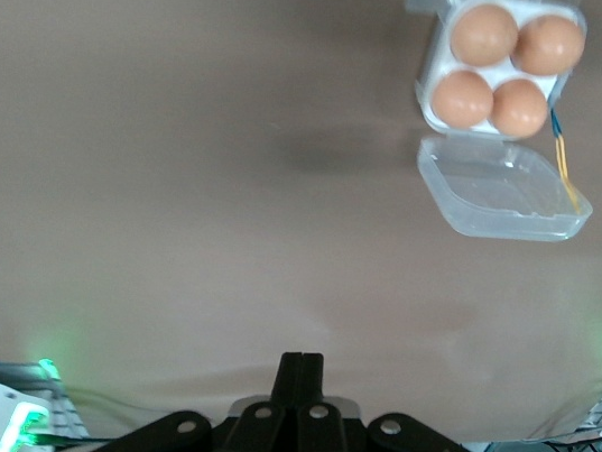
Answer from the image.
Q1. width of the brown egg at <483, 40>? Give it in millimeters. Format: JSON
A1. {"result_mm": 46}

